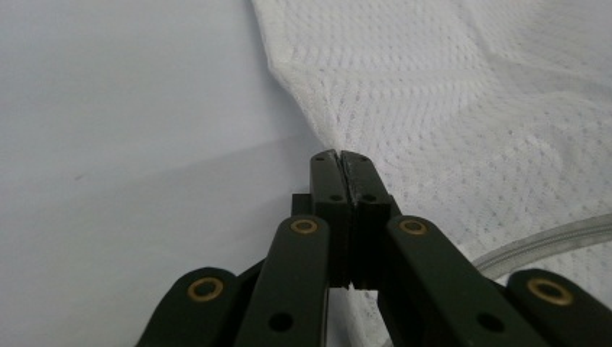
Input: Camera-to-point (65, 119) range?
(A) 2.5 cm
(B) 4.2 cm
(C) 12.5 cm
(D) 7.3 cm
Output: C
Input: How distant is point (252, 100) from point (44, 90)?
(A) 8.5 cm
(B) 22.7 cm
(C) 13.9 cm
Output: A
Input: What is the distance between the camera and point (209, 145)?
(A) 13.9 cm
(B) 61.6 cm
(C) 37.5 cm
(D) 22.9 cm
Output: A
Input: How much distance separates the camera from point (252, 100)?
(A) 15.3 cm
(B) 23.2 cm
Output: A
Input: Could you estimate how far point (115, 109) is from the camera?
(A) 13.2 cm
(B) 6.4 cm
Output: A
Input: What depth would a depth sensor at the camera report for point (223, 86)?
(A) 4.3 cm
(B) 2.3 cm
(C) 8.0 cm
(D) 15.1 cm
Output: D
